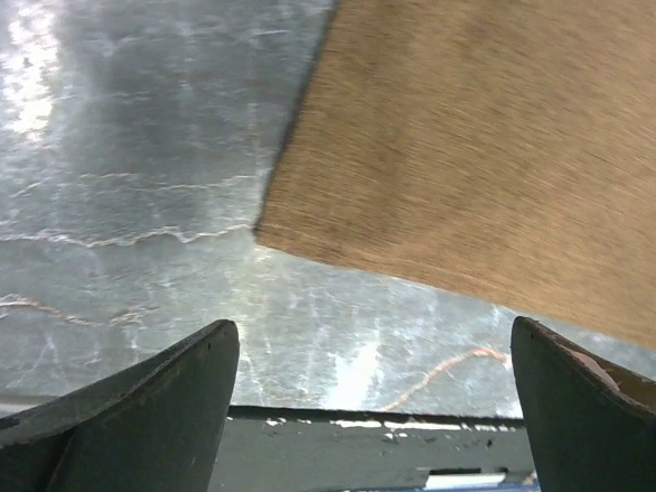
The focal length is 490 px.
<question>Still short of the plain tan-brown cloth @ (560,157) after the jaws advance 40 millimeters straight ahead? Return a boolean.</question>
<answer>True</answer>
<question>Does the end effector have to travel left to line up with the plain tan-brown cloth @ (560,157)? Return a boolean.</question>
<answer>False</answer>
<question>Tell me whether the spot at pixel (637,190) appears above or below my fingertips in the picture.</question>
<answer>Above</answer>
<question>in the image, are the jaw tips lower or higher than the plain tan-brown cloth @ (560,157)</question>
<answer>Lower</answer>
